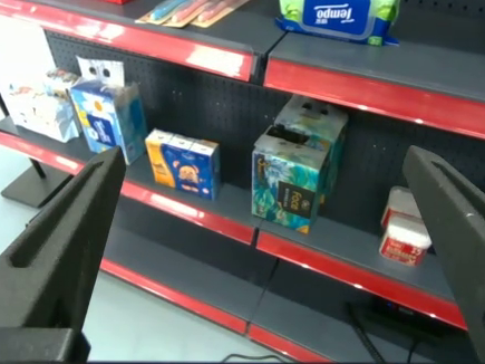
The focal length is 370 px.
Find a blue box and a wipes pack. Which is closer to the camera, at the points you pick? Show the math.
Blue box: pixel (109, 107), depth ≈ 82.2 cm
Wipes pack: pixel (340, 0), depth ≈ 51.6 cm
Compare the depths: 51.6 < 82.2
Closer: wipes pack
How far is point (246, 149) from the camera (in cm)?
97.9
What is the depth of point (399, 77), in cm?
46.7
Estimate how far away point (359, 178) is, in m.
0.888
